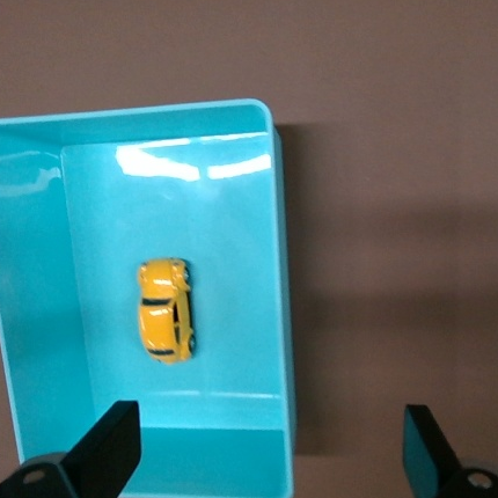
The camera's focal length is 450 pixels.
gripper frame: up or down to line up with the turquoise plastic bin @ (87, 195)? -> For pointing at the turquoise plastic bin @ (87, 195), the required vertical shift in the end effector's frame is up.
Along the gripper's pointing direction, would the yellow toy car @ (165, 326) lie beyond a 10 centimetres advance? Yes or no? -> yes
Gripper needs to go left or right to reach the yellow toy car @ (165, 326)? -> To line up with the yellow toy car @ (165, 326), the gripper must shift left.
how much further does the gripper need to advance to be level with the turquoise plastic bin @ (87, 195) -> The forward offset of the turquoise plastic bin @ (87, 195) from the gripper's fingertips along the tool axis is 290 millimetres.
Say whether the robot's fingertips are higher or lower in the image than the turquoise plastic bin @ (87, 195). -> The robot's fingertips are lower in the image.
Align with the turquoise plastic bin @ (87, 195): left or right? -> Relative to my fingers, the turquoise plastic bin @ (87, 195) is on my left.
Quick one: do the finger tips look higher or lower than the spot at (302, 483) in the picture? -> In the picture, the finger tips appear higher than the spot at (302, 483).
